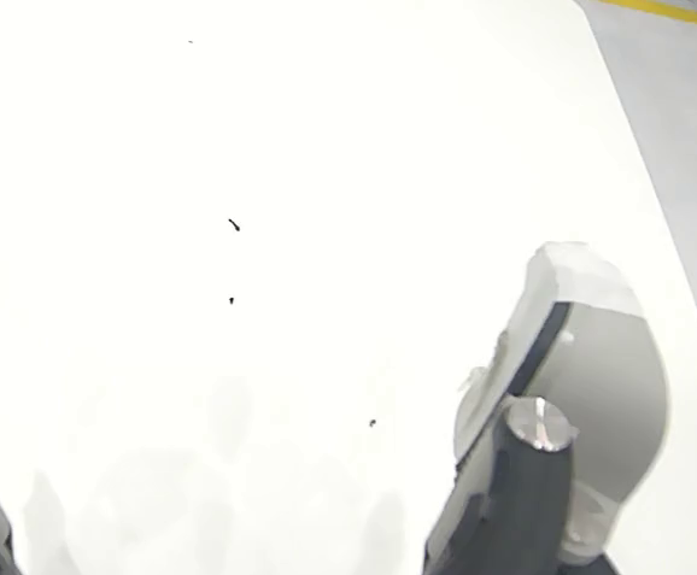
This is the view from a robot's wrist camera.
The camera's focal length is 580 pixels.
<question>camera to the surface at (367, 309) distance pls
A) 25.4 cm
B) 13.8 cm</question>
<answer>A)</answer>
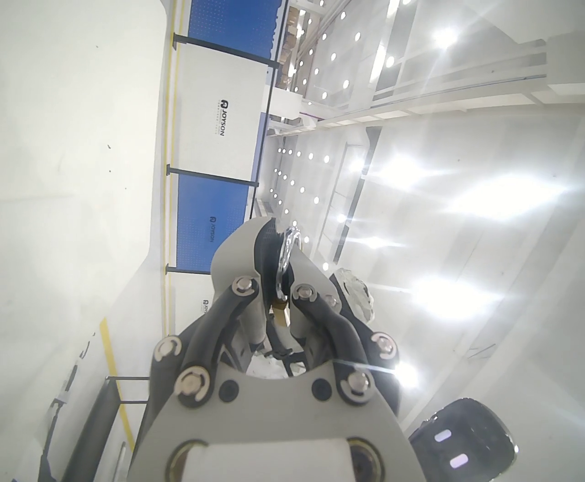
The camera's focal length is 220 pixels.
<question>camera to the surface at (495, 303) distance pls
A) 791.9 cm
B) 340.8 cm
C) 519.5 cm
D) 223.6 cm</question>
<answer>D)</answer>
